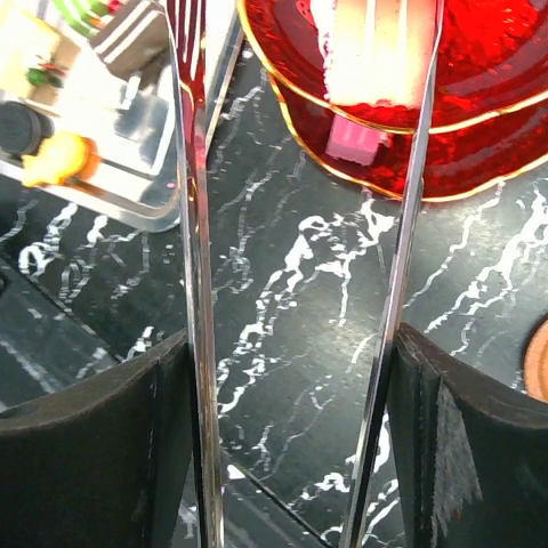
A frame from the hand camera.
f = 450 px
(1) In photo terms, if a rope tied to the yellow sweet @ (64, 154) is pulled leftwards, does the yellow sweet move toward the centre or away from the centre? Return JSON.
Solution: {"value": "away from the centre"}
(2) If an object at the centre and the silver tray @ (133, 188) were listed from right to left, would the silver tray @ (133, 188) be listed after or before the centre object? Return JSON.
Solution: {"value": "after"}
(3) If the silver tray @ (133, 188) were pushed sideways toward the image's nearest edge, would it go left or right? Return JSON.
Solution: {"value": "left"}
